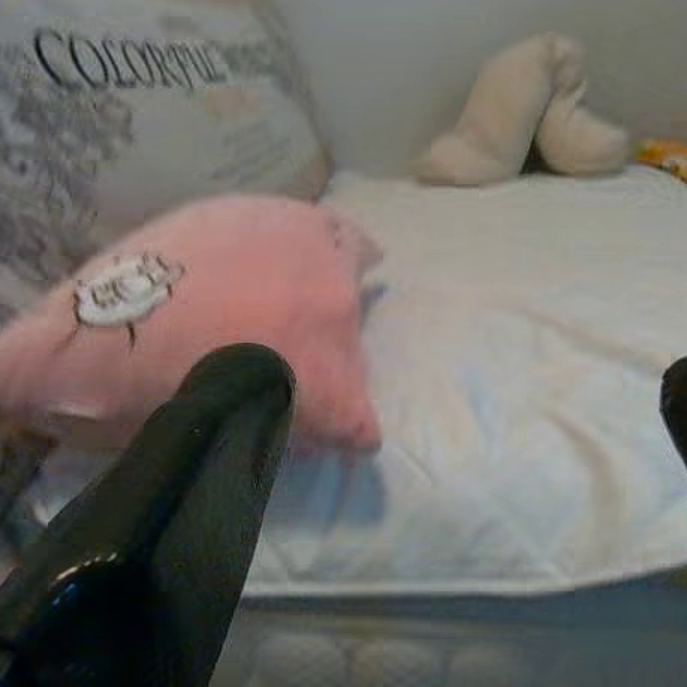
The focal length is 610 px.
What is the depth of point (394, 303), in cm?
70.0
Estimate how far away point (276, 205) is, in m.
0.597
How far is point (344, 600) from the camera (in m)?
0.382
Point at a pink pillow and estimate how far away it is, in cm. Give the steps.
Location: (208, 312)
Edge pixels: (16, 320), (361, 323)
Size in pixels = sqrt((361 - 16)^2 + (323 - 320)^2) = 345 px
Real size: about 23.7 cm
Distance = focal length * real size / size in pixels = 610 * 23.7 / 345 = 41.9 cm
